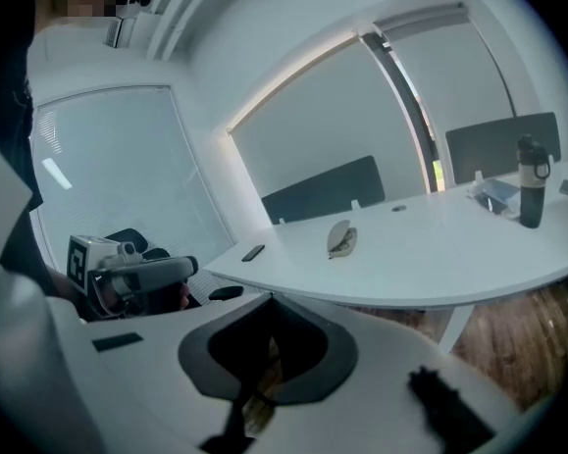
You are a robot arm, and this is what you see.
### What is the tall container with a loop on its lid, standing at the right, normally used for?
Carrying drinks

### I need to know if the case at (342, 239) is closer than 0.3 meters to the camera.
no

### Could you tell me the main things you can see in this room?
There are white tables, dark desk dividers, a bottle, covered windows, a handheld device with a black-and-white marker, and a wood-look floor.

### Give me the range from the camera to the point at (180, 149).
around 0.865 meters

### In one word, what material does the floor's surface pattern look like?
Wood

### Camera-to-point at (228, 227) range?
around 1.098 meters

